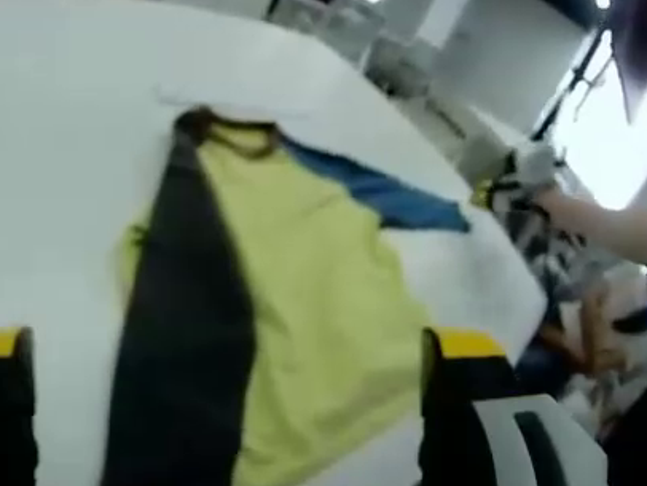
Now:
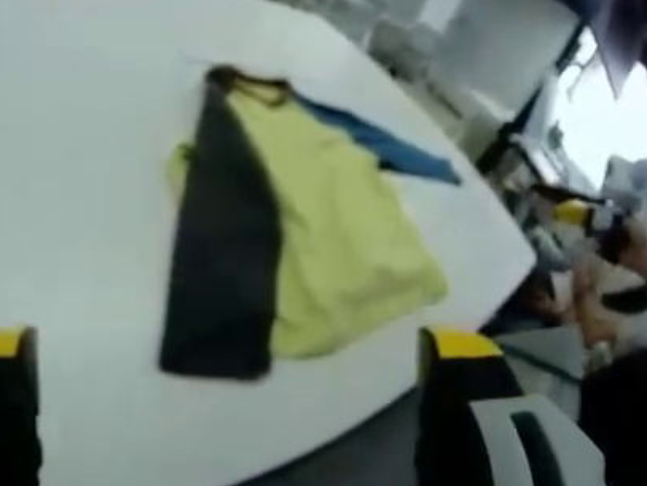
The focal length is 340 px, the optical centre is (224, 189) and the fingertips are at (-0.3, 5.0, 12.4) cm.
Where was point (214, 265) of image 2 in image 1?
[166, 383]
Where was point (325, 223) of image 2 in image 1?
[308, 316]
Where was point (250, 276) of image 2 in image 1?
[212, 397]
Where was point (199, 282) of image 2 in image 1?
[147, 406]
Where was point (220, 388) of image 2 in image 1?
out of view
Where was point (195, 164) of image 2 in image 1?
[148, 251]
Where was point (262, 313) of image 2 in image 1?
[227, 433]
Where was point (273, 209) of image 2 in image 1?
[244, 304]
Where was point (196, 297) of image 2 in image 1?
[143, 421]
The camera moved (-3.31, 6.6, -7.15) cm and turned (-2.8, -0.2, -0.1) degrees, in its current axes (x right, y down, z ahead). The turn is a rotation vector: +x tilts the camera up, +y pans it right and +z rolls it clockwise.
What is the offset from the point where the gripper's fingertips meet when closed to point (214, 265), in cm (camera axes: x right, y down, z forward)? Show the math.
Match in image 1: (166, 383)
Lens distortion: too large to triangulate
Depth by eye ≈ 28.7 cm
Right of the camera = (x - centre x) · depth / focal length = (214 - 224) · 28.7 / 340 = -0.8 cm
Down from the camera = (y - centre y) · depth / focal length = (265 - 189) · 28.7 / 340 = 6.4 cm
From the fingertips = (right, down, depth) - fingertips = (-0.8, 6.4, 28.7) - (-0.3, 5.0, 12.4) = (-0.5, 1.4, 16.3) cm
If I closed now, would that point be between the fingertips? no
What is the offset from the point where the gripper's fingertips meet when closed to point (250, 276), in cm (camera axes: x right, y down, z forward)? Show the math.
Match in image 1: (212, 397)
Lens distortion: too large to triangulate
Depth by eye ≈ 29.4 cm
Right of the camera ≈ 2.3 cm
Down from the camera ≈ 7.7 cm
From the fingertips = (right, down, depth) - fingertips = (2.3, 7.7, 29.4) - (-0.3, 5.0, 12.4) = (2.6, 2.7, 17.0) cm
If I closed now, would that point be between the fingertips? no
